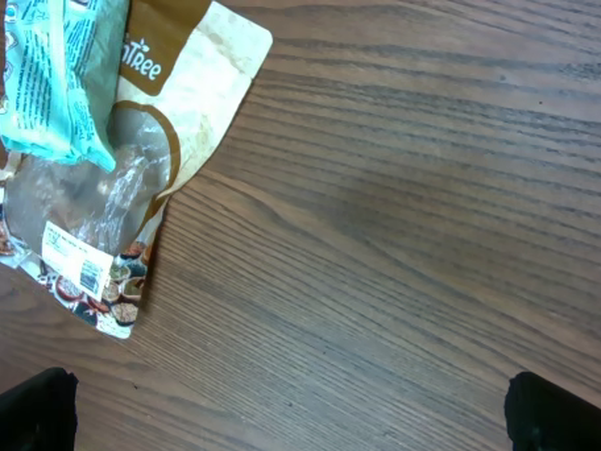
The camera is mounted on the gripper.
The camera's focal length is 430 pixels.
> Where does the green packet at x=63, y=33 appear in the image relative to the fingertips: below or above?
above
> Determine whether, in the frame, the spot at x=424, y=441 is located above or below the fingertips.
below
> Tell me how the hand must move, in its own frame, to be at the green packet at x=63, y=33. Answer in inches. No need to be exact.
left by 5, up by 3, forward by 8
